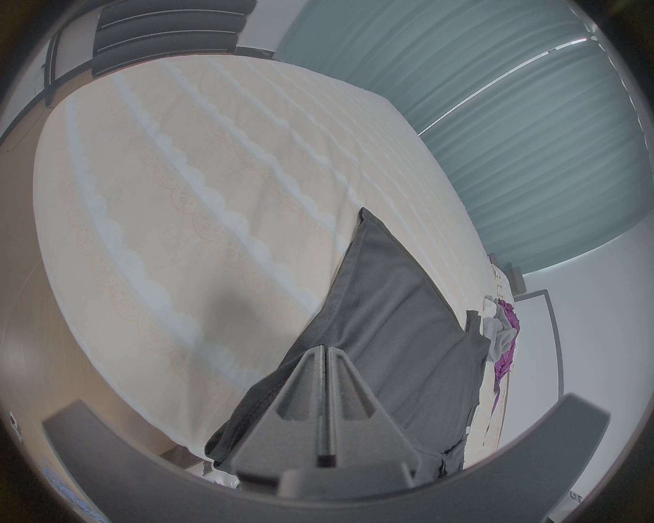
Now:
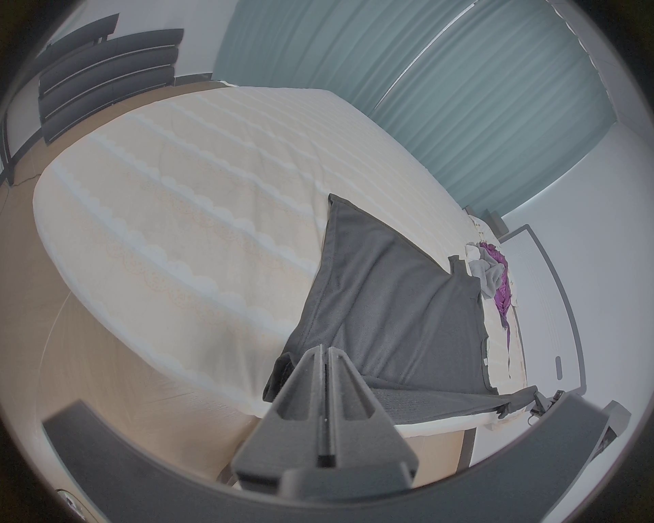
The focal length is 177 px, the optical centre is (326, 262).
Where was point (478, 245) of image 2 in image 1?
[497, 302]
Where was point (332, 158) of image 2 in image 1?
[374, 165]
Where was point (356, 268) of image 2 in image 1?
[368, 316]
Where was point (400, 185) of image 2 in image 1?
[438, 216]
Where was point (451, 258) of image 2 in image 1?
[469, 313]
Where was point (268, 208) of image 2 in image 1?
[277, 207]
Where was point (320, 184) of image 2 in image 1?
[353, 193]
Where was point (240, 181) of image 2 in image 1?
[253, 161]
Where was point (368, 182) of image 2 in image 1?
[408, 204]
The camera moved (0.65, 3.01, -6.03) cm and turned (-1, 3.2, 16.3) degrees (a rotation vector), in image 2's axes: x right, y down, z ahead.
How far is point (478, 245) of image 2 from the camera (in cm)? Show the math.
Match in image 1: (497, 302)
Lens distortion: too large to triangulate
Depth: about 67.2 cm
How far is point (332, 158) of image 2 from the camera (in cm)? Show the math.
Match in image 1: (374, 165)
Lens distortion: too large to triangulate
Depth: about 37.1 cm
